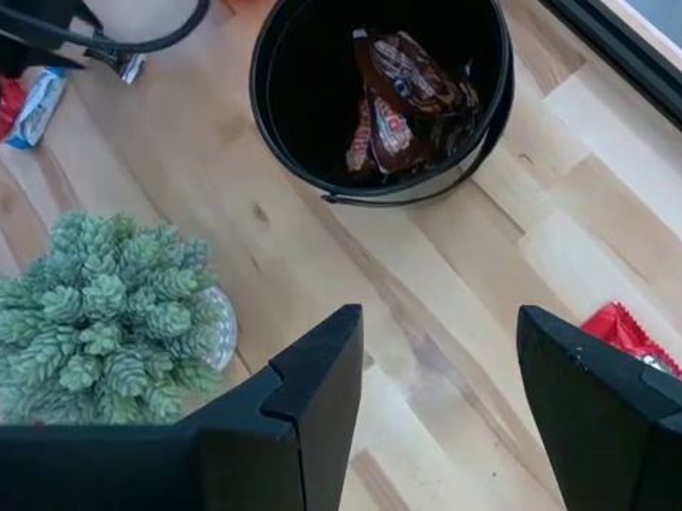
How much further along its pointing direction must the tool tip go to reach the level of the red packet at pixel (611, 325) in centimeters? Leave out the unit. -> 18
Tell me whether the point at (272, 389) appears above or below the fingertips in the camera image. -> below
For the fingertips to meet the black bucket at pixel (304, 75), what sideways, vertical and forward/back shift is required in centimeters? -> left by 8, up by 6, forward by 23
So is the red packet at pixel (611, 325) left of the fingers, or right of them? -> right
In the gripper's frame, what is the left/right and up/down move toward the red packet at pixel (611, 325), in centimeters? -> right by 12, down by 10
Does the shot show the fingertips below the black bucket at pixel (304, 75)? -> yes
